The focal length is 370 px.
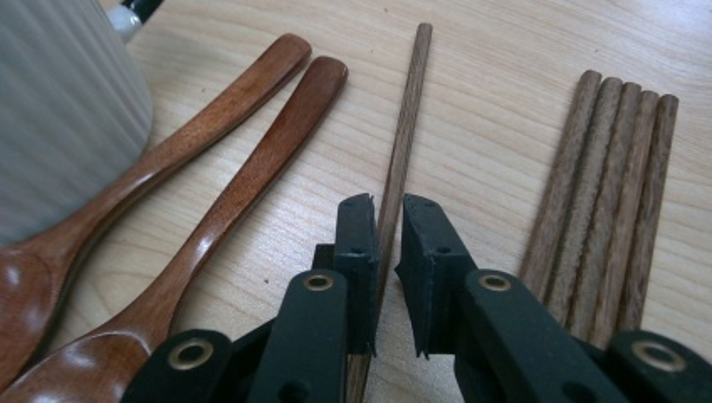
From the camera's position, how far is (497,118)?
0.15 meters

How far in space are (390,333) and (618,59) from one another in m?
0.16

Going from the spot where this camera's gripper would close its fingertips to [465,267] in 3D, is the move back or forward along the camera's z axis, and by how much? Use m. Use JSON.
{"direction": "back", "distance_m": 0.038}

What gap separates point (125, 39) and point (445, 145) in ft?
0.41

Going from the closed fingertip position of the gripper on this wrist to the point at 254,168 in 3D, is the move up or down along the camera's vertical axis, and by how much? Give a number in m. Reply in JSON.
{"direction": "up", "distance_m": 0.017}

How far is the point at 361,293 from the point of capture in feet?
0.25

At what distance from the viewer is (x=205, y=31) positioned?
0.16 metres

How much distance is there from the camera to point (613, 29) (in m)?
0.17

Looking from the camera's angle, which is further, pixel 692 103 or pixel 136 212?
pixel 692 103

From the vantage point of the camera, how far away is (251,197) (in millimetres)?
118

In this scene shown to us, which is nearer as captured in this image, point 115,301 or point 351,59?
point 115,301

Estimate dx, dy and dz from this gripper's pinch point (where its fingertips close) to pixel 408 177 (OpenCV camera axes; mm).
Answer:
(11, -15, 20)

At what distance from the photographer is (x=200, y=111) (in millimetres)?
136

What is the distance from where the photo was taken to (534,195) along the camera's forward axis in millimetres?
130

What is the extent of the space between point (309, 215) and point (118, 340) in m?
0.06

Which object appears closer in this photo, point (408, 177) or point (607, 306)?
point (607, 306)

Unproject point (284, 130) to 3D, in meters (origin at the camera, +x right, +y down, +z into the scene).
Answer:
(-0.025, -0.026, 0.132)

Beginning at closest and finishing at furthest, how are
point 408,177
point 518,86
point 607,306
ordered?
1. point 607,306
2. point 408,177
3. point 518,86

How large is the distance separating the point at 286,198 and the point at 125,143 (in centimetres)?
5.4

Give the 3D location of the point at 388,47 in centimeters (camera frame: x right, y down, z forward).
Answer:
(1.5, -6.8, 16.2)

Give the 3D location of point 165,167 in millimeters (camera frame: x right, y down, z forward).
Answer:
(-63, -11, 122)

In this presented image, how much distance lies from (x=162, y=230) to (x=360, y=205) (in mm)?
71

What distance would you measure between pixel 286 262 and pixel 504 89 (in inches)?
4.47

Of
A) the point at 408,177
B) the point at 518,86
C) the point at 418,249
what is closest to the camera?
the point at 418,249

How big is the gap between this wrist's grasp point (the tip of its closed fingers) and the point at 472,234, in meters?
0.03

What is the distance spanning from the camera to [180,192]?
0.13 meters

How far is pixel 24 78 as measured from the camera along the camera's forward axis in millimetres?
83
